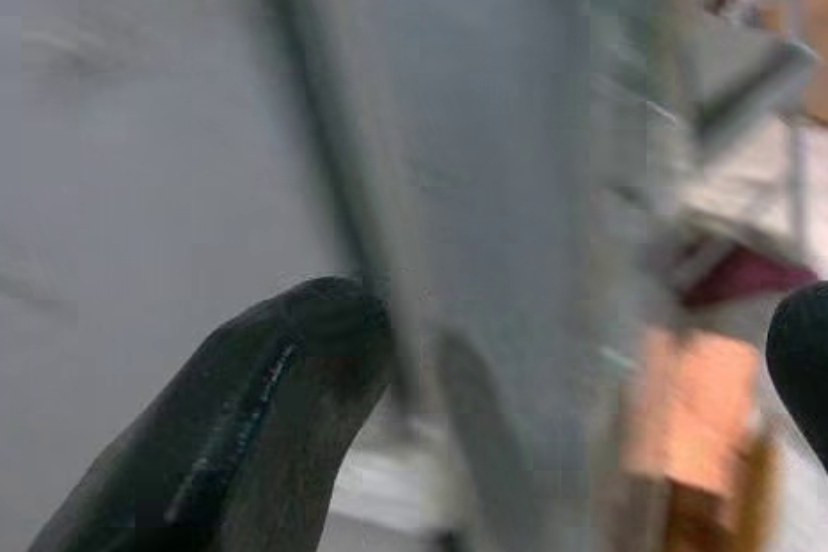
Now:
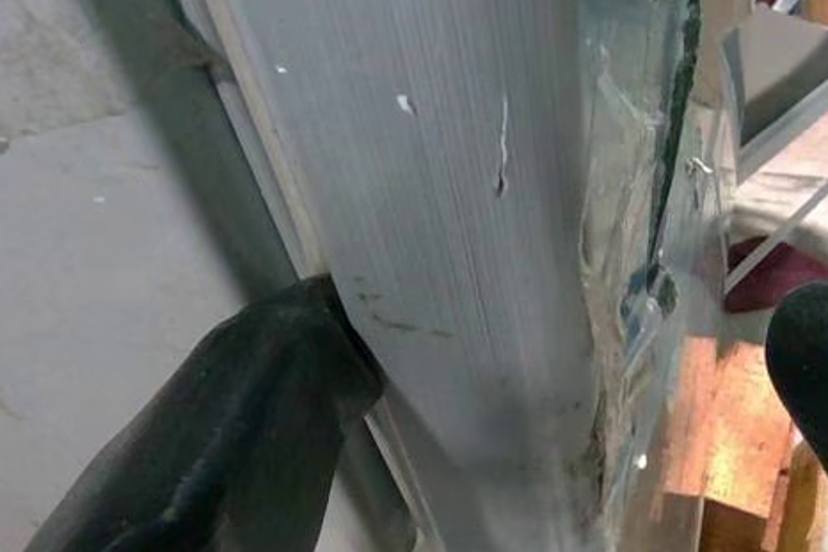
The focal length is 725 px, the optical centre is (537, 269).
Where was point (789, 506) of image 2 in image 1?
[748, 488]
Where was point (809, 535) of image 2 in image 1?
[762, 514]
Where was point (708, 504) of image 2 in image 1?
[673, 488]
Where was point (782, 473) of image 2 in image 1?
[741, 457]
